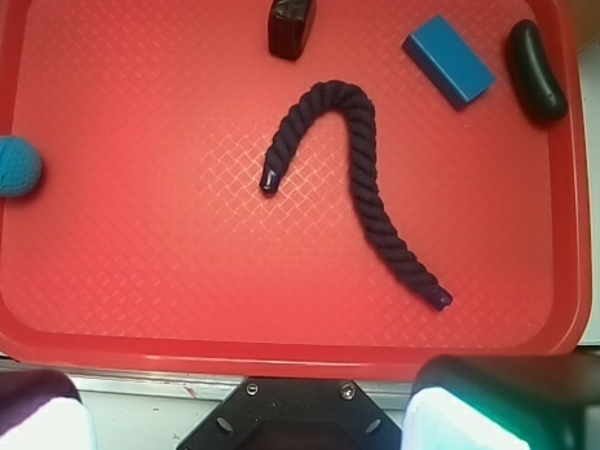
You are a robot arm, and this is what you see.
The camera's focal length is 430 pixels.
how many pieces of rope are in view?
just one
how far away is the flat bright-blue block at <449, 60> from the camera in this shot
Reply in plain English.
Depth: 30 cm.
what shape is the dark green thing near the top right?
It's elongated and slightly curved with rounded ends, like a small cucumber.
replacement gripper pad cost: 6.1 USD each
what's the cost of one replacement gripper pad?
6.1 USD
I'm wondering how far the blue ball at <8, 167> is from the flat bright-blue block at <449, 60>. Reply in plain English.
Estimated: 30 cm.
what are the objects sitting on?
They're on a red tray with a textured bottom and a raised rim.
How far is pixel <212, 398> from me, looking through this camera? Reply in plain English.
I'd estimate 27 cm.
